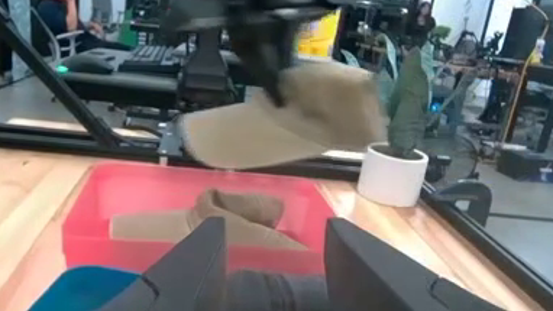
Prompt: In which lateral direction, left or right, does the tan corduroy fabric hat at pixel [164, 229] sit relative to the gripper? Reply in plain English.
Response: Going by the photo, left.

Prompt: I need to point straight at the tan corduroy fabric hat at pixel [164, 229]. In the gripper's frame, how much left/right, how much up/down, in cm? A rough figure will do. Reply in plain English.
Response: Aligning the claw with the tan corduroy fabric hat at pixel [164, 229] in the gripper frame takes 8 centimeters to the left and 17 centimeters down.

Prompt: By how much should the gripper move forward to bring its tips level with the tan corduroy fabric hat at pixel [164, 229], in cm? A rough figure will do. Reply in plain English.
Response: The tan corduroy fabric hat at pixel [164, 229]: 30 centimeters.

